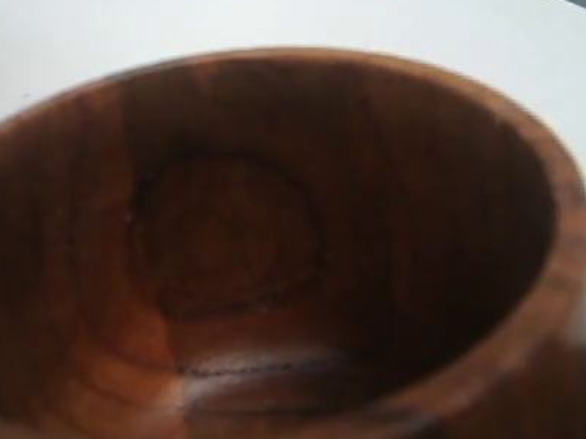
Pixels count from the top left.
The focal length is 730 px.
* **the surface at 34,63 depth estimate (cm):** 25.2
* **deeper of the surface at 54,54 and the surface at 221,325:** surface at 54,54
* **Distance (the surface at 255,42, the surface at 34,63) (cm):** 7.9
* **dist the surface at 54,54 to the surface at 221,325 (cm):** 16.7
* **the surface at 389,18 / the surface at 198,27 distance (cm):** 7.0
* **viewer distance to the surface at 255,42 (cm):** 25.3
